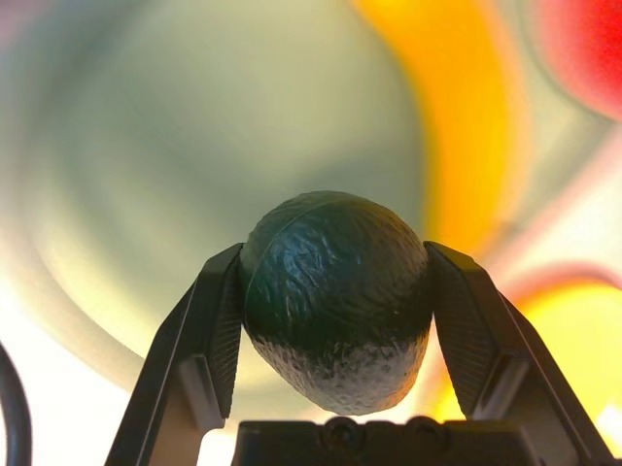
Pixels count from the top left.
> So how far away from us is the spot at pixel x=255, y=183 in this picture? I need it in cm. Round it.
17 centimeters
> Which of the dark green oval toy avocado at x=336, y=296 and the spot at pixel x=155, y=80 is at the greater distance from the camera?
the spot at pixel x=155, y=80
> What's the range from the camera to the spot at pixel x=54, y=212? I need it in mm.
154 millimeters
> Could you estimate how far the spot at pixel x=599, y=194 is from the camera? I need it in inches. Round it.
9 inches
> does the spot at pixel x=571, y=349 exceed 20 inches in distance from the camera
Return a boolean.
false
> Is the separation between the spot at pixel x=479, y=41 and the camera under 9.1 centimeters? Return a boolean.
false
